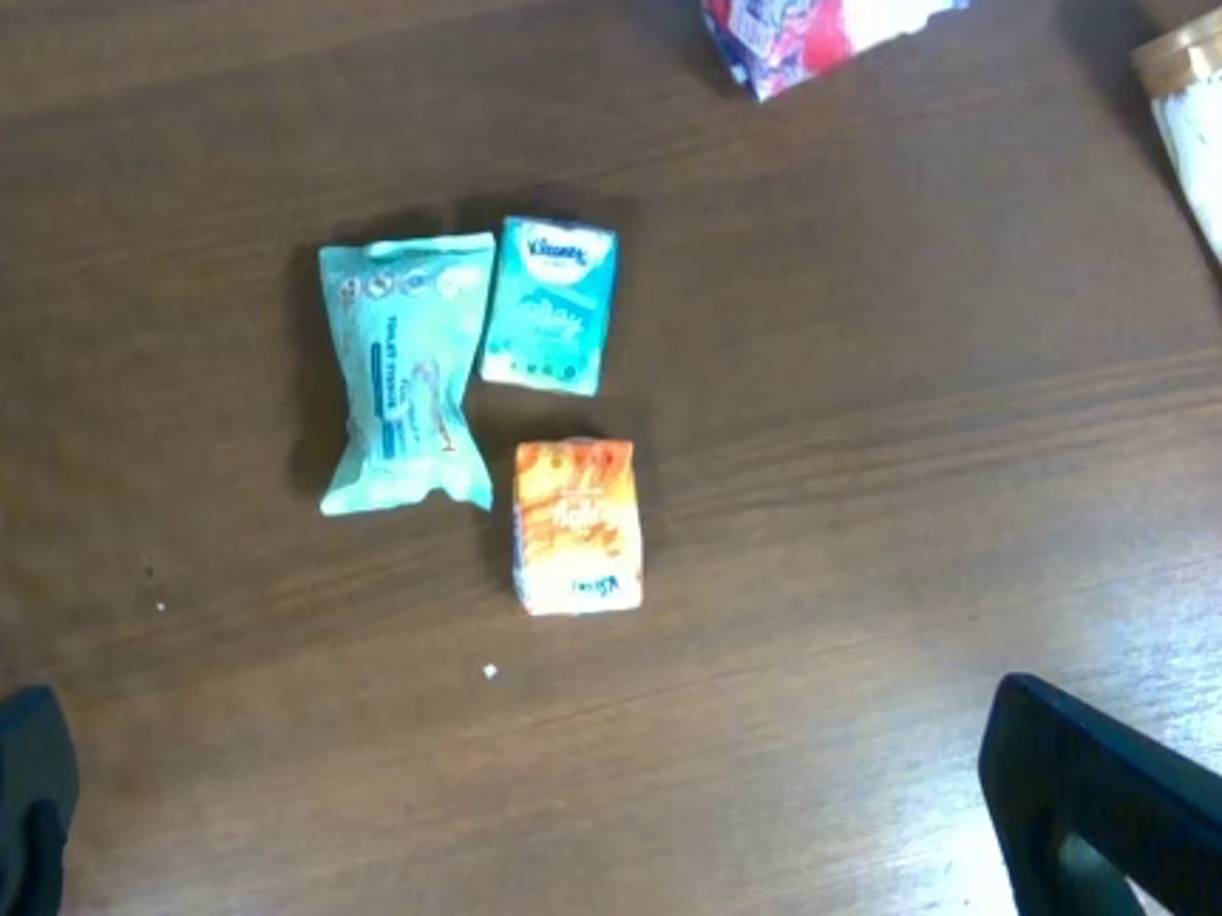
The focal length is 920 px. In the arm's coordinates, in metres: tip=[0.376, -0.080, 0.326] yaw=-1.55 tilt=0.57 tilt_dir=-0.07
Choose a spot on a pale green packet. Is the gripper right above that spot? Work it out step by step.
Pale green packet: pixel (404, 287)
Spot straight below the gripper: (493, 559)
Error right in the image ≈ -0.041 m
Error up in the image ≈ 0.117 m
Image right, in the arm's axes = (cos(yaw), sin(yaw)) = (cos(-1.55), sin(-1.55)) = (0.021, -1.000)
Image up, in the arm's axes = (-sin(yaw), cos(yaw)) = (1.000, 0.021)
Move = error right * image right + error up * image up = -0.041 * (0.021, -1.000) + 0.117 * (1.000, 0.021) = (0.116, 0.043) m
Goal = tip + move = (0.376, -0.080) + (0.116, 0.043) = (0.492, -0.037) m
Length of the move = sqrt(0.116^2 + 0.043^2) = 0.124 m
Lined up (within 0.02 m)? 0.124 >= 0.02, so no
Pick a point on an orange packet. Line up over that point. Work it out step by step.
Orange packet: pixel (574, 475)
Spot straight below the gripper: (493, 559)
Error right in the image ≈ 0.035 m
Error up in the image ≈ 0.038 m
Image right, in the arm's axes = (cos(yaw), sin(yaw)) = (cos(-1.55), sin(-1.55)) = (0.021, -1.000)
Image up, in the arm's axes = (-sin(yaw), cos(yaw)) = (1.000, 0.021)
Move = error right * image right + error up * image up = 0.035 * (0.021, -1.000) + 0.038 * (1.000, 0.021) = (0.039, -0.034) m
Goal = tip + move = (0.376, -0.080) + (0.039, -0.034) = (0.415, -0.114) m
Length of the move = sqrt(0.039^2 + (-0.034)^2) = 0.052 m
Lined up already (within 0.02 m)? 0.052 >= 0.02, so no
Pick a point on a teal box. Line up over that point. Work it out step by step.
Teal box: pixel (554, 276)
Spot straight below the gripper: (493, 559)
Error right in the image ≈ 0.025 m
Error up in the image ≈ 0.127 m
Image right, in the arm's axes = (cos(yaw), sin(yaw)) = (cos(-1.55), sin(-1.55)) = (0.021, -1.000)
Image up, in the arm's axes = (-sin(yaw), cos(yaw)) = (1.000, 0.021)
Move = error right * image right + error up * image up = 0.025 * (0.021, -1.000) + 0.127 * (1.000, 0.021) = (0.128, -0.022) m
Goal = tip + move = (0.376, -0.080) + (0.128, -0.022) = (0.504, -0.102) m
Length of the move = sqrt(0.128^2 + (-0.022)^2) = 0.130 m
Lined up already (within 0.02 m)? 0.130 >= 0.02, so no
